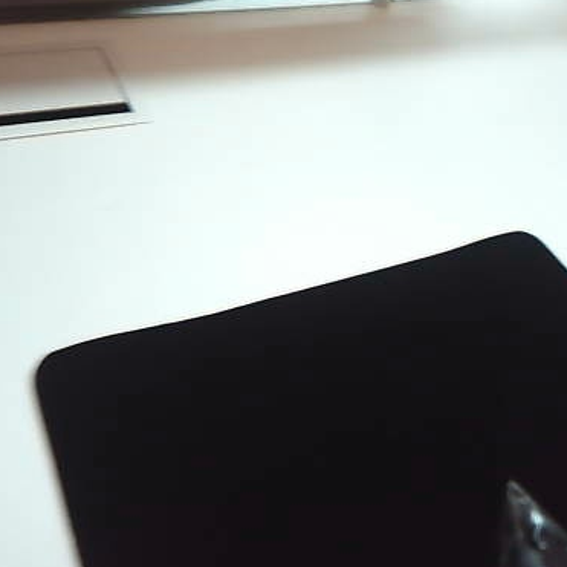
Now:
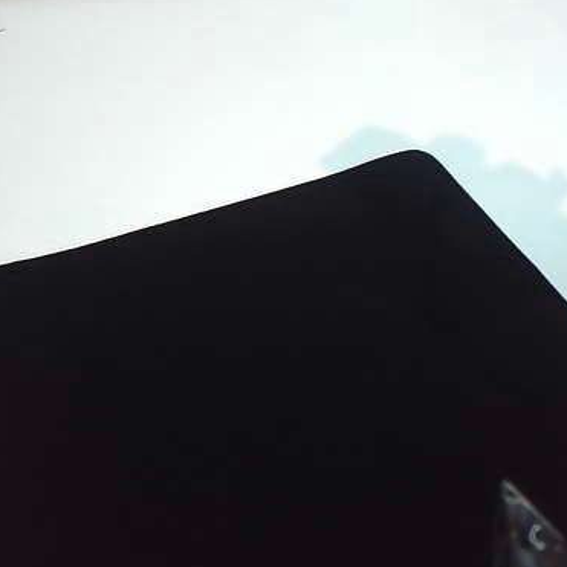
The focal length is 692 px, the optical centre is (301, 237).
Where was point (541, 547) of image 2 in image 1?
on the gripper
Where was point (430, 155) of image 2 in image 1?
[532, 235]
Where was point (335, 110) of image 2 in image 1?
[444, 193]
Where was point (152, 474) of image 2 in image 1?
[281, 527]
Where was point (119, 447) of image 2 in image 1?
[253, 498]
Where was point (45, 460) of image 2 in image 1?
[188, 506]
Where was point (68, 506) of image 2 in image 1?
[208, 550]
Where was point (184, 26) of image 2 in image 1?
[305, 117]
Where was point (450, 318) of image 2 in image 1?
[562, 397]
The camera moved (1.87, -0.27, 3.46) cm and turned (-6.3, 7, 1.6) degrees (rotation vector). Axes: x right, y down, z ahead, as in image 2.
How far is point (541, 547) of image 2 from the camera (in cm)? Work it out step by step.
In image 1: it moves with the camera, so can't triangulate
Depth by eye ≈ 8.5 cm
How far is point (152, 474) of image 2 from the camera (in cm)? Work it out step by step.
In image 1: (281, 527)
Lens distortion: small
With the camera's turn undone = (281, 527) rotated by (6.3, -7, -1.6) degrees = (205, 445)
Disparity in x = 205 − 152 = 53 px
Pixels from centre = 205 − 301 = -96 px
Depth = (focal length × move right − pixels from centre × move ahead) / disparity = (692 × 1.87 − (-96) × 3.46) / 53 = (1294.04 − (-332.16)) / 53 = 1626.2 / 53 = 30.7 cm
